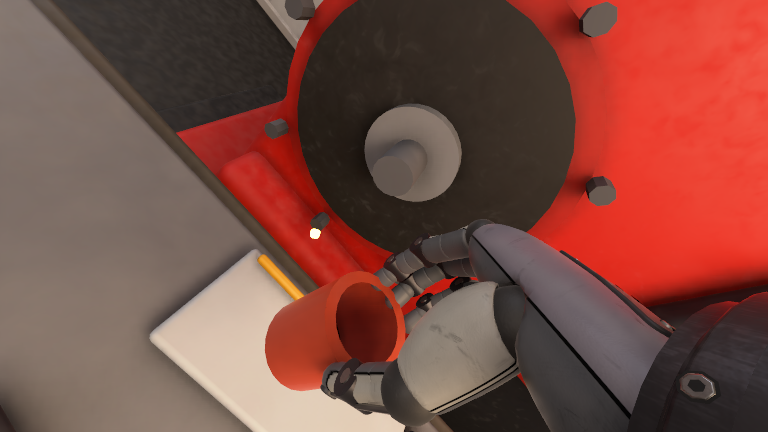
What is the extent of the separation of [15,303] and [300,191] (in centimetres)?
61.3

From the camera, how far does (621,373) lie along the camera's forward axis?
49mm

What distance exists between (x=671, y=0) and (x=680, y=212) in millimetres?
320

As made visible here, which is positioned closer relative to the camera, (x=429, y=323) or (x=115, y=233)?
(x=429, y=323)

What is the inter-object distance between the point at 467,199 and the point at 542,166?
0.14 m

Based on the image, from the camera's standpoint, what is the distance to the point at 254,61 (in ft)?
5.75

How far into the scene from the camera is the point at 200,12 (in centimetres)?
161.8

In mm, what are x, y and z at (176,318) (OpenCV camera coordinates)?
(-172, 85, 244)

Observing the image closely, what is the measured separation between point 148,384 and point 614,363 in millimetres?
305

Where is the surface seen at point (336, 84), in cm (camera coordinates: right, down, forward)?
(-8.8, -24.5, 54.6)

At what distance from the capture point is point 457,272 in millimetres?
149

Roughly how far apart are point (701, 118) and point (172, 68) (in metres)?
1.79

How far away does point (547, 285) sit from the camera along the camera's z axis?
0.229ft

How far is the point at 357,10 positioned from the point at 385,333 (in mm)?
499

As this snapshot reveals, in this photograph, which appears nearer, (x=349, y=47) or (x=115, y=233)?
(x=115, y=233)

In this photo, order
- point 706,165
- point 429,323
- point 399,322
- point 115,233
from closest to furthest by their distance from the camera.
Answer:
point 429,323
point 399,322
point 115,233
point 706,165

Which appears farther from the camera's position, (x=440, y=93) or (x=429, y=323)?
(x=440, y=93)

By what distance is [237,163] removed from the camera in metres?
0.73

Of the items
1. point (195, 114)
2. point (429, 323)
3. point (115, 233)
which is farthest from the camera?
point (195, 114)

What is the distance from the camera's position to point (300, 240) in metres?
0.76

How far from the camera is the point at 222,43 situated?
163.5 cm

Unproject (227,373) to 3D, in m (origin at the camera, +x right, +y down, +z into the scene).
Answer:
(-0.134, 0.135, 0.252)

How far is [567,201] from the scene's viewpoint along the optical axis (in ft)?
1.68
